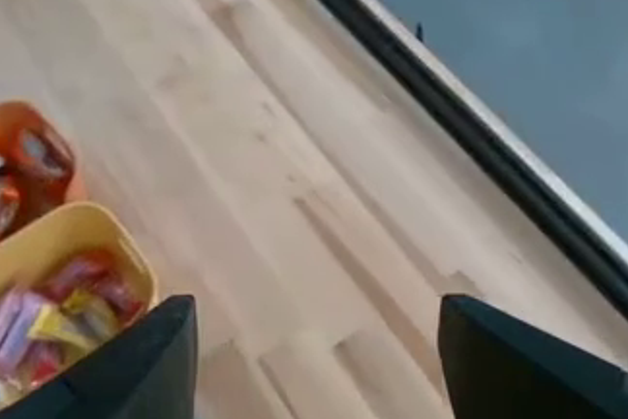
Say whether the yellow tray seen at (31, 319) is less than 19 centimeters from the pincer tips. no
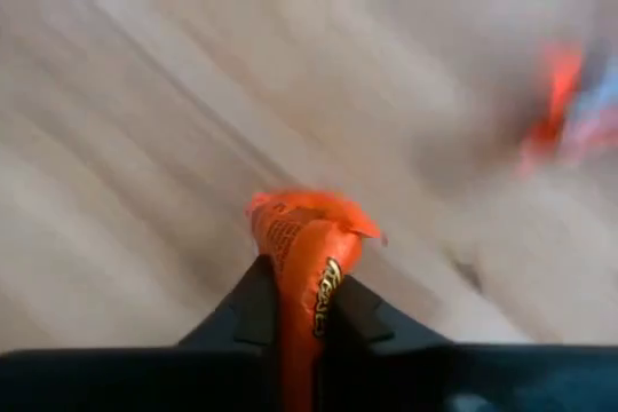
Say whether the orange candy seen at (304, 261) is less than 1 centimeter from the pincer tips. no
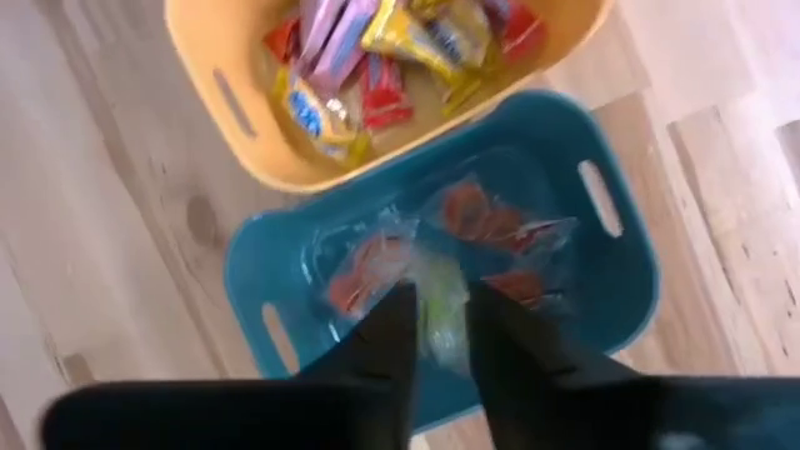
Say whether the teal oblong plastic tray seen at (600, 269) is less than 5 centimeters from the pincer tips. no
